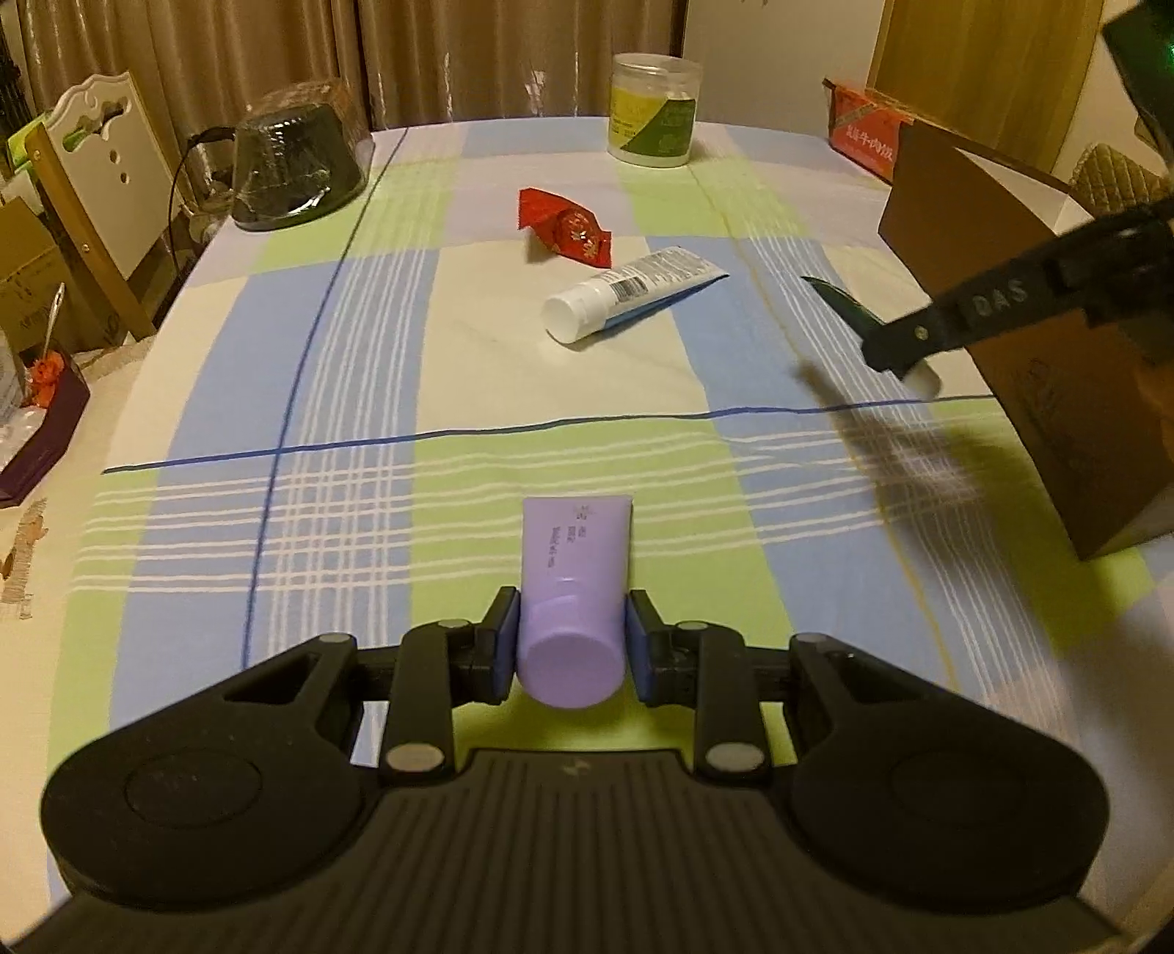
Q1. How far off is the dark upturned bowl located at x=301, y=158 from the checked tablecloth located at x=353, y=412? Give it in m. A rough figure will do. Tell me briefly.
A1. Close to 0.25 meters.

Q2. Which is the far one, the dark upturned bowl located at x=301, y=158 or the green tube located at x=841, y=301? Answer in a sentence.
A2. My answer is the dark upturned bowl.

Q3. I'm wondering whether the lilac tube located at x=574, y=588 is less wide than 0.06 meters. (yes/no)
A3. yes

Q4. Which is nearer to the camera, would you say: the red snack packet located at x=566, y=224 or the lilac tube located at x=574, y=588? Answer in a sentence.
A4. That would be the lilac tube.

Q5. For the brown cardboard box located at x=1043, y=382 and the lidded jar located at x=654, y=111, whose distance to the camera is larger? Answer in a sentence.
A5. That's the lidded jar.

